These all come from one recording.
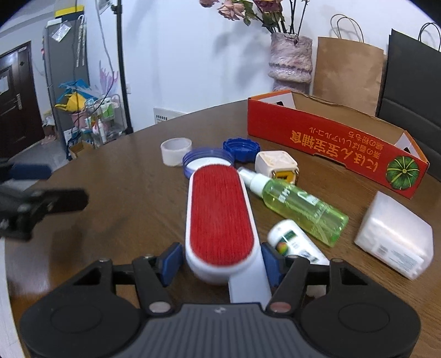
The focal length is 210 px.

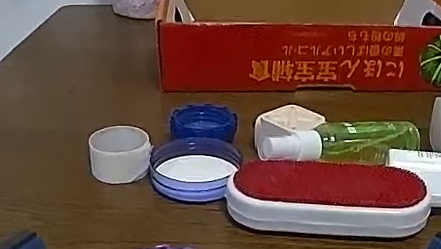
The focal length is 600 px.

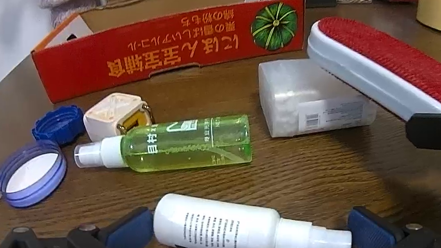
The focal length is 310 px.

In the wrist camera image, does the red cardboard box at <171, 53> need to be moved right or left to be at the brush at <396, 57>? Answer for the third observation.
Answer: Right.
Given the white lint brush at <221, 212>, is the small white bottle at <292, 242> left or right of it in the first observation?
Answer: Right.
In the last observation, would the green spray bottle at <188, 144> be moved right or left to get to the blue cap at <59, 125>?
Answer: Left.
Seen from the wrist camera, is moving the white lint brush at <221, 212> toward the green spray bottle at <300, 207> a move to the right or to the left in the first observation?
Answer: Right.
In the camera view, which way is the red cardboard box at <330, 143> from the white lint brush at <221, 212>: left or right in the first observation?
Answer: Right.
